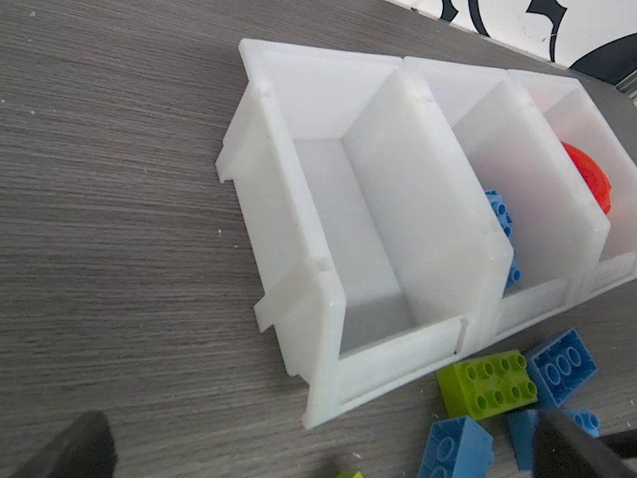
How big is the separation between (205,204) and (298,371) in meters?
0.11

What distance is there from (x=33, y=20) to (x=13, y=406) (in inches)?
8.43

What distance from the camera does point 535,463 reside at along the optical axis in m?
0.10

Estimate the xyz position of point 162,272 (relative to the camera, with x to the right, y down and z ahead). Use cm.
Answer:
(-8.4, 1.6, 23.6)

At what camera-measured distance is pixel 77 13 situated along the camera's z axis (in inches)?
10.95

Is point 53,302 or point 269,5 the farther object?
point 269,5

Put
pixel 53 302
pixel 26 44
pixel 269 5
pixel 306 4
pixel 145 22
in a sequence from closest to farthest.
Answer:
pixel 53 302
pixel 26 44
pixel 145 22
pixel 269 5
pixel 306 4

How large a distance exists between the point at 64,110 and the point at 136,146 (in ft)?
0.14

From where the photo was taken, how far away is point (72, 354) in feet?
0.67

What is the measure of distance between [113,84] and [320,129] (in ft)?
0.46

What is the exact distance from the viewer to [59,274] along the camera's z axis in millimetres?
214

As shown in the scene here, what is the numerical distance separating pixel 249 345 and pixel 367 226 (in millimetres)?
117

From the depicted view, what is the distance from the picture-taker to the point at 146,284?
0.23m

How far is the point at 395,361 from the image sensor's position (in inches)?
9.21

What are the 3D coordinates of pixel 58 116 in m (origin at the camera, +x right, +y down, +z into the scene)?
(-0.150, -0.067, 0.244)

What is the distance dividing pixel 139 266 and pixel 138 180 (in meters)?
0.05

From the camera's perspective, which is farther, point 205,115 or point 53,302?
point 205,115

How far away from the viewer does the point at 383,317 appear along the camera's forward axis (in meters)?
0.29

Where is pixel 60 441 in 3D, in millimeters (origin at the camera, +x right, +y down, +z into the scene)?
(-47, 34, 83)

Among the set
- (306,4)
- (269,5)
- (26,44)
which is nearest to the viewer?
(26,44)

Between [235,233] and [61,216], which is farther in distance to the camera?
[235,233]

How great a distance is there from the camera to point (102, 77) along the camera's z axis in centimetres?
26.8

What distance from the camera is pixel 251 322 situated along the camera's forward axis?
24.8cm
